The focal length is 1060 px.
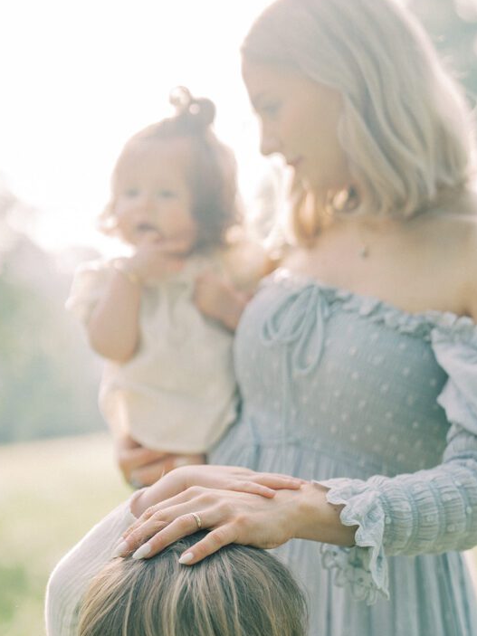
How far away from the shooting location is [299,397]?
2.00m

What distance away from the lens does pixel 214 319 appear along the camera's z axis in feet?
7.71

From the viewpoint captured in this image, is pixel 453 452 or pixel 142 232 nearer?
pixel 453 452

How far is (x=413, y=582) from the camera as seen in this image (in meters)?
1.91

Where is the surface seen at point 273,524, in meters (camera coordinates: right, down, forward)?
(0.05, 0.28, 1.44)

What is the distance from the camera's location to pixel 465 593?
1997 mm

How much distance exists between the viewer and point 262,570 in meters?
1.39

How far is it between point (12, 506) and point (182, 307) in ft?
25.0

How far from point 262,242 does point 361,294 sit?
579mm

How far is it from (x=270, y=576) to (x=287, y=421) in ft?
2.13

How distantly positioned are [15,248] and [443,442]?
6.12 meters

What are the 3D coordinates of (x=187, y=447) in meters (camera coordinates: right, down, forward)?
(-0.11, 0.27, 2.25)

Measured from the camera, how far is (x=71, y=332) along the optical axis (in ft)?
28.9

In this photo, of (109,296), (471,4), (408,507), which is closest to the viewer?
(408,507)

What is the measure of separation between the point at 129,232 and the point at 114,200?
13 centimetres

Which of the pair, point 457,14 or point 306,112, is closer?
point 306,112

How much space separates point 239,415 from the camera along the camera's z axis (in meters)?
2.25

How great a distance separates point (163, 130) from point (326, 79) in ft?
1.87

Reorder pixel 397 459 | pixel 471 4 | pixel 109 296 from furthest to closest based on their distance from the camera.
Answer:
1. pixel 471 4
2. pixel 109 296
3. pixel 397 459

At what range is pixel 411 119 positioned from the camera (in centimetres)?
202

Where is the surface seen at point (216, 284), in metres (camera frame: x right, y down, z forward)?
(-0.05, -0.07, 2.35)

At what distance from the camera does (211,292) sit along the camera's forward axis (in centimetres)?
234
